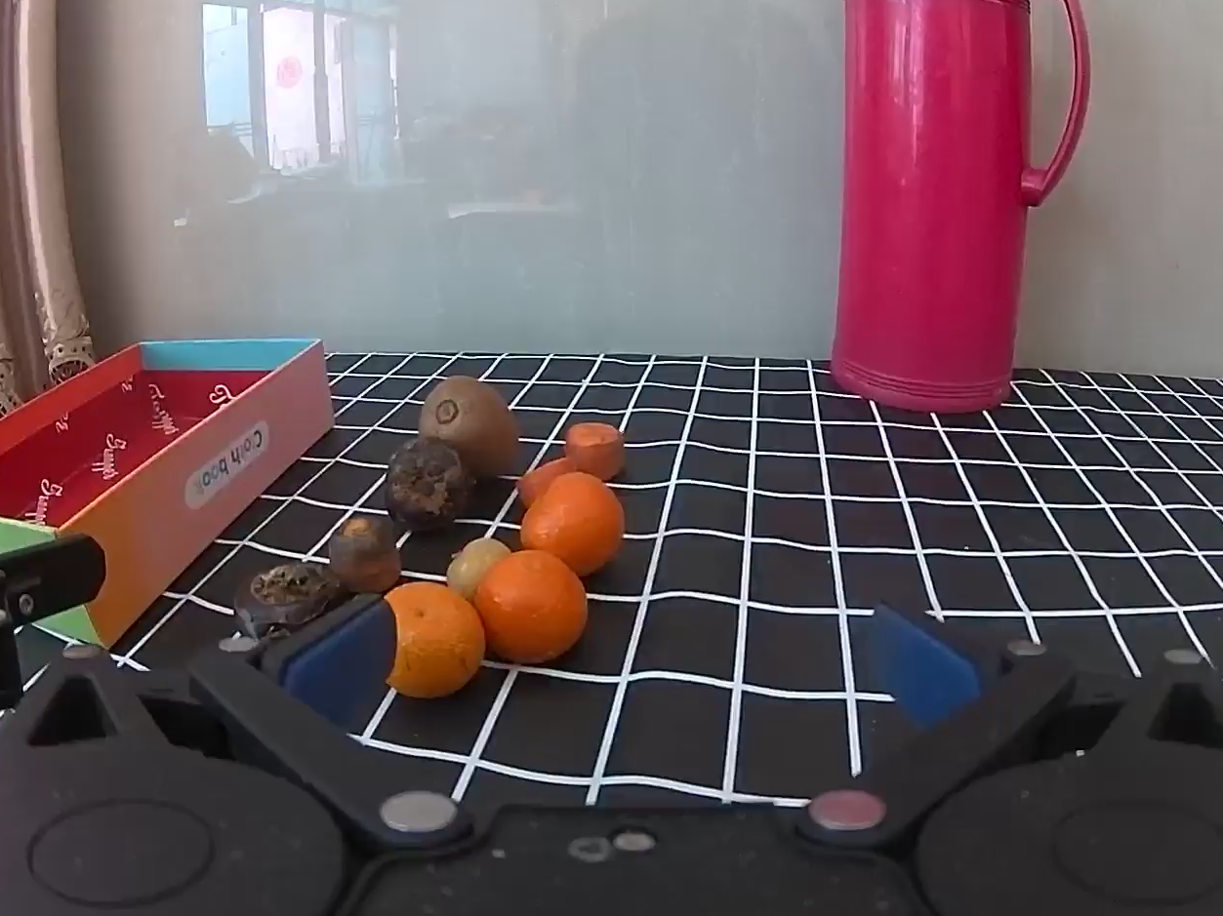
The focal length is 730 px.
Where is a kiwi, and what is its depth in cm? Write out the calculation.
Location: (465, 413)
Opposite edges: (431, 392), (516, 456)
Size in pixels = sqrt((516 - 431)**2 + (456 - 392)**2) = 106 px
Real size ~ 5.5 cm
Depth = focal length * real size / size in pixels = 730 * 5.5 / 106 = 37.9 cm
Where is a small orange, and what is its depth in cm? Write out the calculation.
Location: (530, 597)
Opposite edges: (514, 553), (551, 659)
Size in pixels = sqrt((551 - 514)**2 + (659 - 553)**2) = 112 px
Real size ~ 4.0 cm
Depth = focal length * real size / size in pixels = 730 * 4.0 / 112 = 26.1 cm
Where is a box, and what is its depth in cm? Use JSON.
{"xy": [91, 448], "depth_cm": 40.0}
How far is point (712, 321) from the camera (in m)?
0.599
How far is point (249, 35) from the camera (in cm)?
55.3
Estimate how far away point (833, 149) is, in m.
0.532
